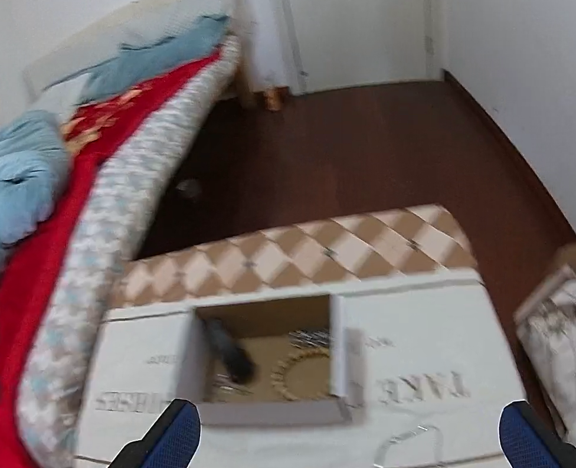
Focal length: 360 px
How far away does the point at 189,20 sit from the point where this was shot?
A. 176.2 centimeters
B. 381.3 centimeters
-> A. 176.2 centimeters
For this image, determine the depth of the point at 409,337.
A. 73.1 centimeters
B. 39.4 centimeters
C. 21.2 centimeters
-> B. 39.4 centimeters
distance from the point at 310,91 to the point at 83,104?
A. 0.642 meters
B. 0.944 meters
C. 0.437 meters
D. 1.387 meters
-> D. 1.387 meters
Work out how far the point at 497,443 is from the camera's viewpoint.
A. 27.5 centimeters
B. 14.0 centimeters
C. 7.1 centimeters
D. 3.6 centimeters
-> A. 27.5 centimeters
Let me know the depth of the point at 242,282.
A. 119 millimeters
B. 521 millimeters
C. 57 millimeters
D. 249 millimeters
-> B. 521 millimeters
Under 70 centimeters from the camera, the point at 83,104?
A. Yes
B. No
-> B. No
